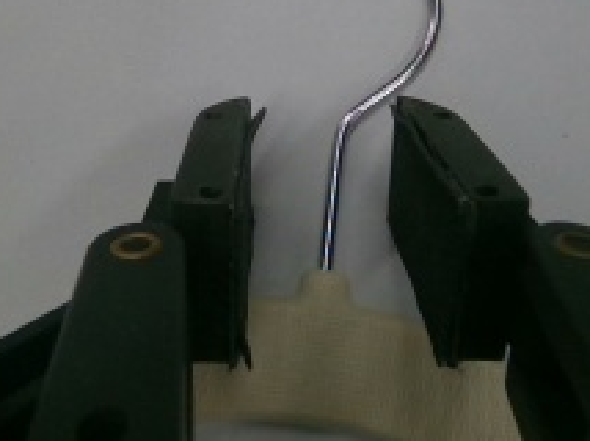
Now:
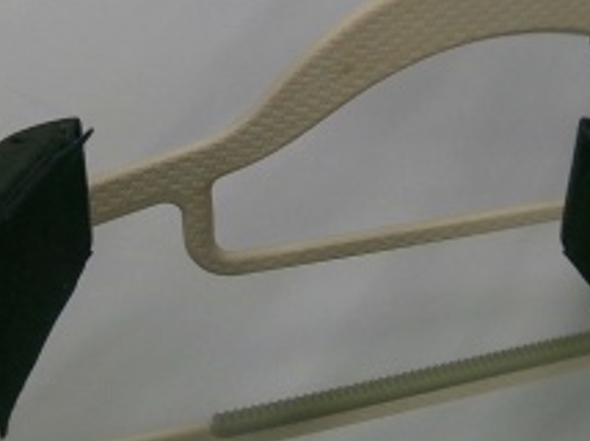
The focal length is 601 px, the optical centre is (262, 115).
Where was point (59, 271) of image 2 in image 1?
on the gripper
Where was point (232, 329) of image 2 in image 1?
out of view
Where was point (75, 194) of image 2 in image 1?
on the gripper
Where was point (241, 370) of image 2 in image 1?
out of view
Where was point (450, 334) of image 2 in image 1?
out of view
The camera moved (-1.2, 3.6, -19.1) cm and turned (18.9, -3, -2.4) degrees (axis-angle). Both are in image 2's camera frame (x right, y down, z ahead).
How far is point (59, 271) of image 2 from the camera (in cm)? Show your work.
Match in image 1: it moves with the camera, so can't triangulate
Depth by eye ≈ 8.9 cm
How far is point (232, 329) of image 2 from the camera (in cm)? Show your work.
Match in image 1: out of view, so can't triangulate
Depth by eye ≈ 23.5 cm
